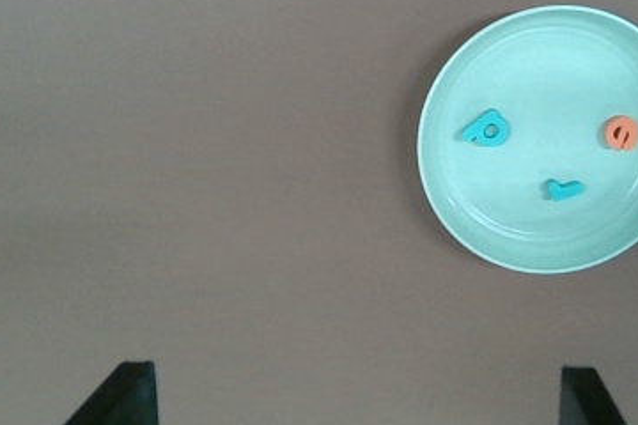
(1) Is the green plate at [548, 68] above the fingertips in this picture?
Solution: yes
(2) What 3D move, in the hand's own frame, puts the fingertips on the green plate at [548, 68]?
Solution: 4.5 in to the right, 2.6 in up and 13.5 in forward
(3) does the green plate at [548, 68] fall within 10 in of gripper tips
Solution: no
